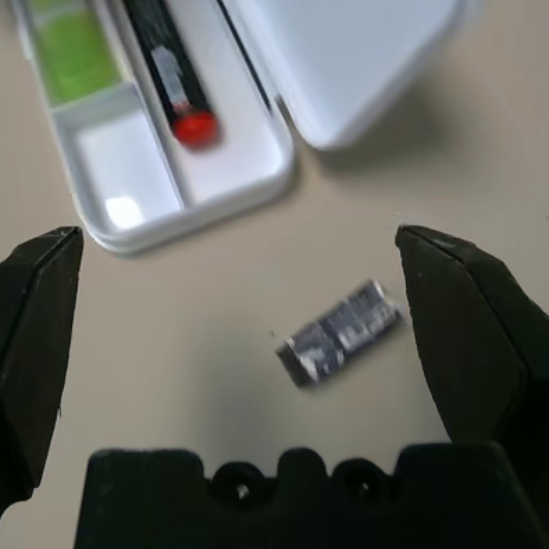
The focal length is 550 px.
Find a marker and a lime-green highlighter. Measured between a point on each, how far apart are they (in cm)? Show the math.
Marker: at (182, 96), depth ~ 21.3 cm
Lime-green highlighter: at (74, 56), depth ~ 22.9 cm
Gap across the image ~ 5.0 cm
Depth gap = 22.9 - 21.3 = 1.6 cm
Total distance = sqrt(gap across the image**2 + depth gap**2) = sqrt(5.0**2 + 1.6**2) = 5.2 cm
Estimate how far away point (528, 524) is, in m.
0.05
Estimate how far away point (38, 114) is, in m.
0.23
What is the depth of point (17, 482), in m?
0.09
